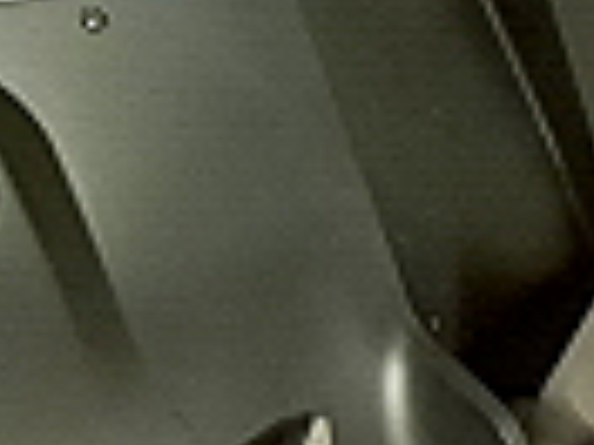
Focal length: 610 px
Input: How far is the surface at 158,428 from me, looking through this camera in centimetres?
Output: About 23.9 cm
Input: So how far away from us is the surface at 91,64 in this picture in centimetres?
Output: About 24.1 cm
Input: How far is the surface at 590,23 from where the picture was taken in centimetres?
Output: About 39.2 cm
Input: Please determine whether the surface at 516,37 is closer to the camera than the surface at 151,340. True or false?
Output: False
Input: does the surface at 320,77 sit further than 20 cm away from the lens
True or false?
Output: True
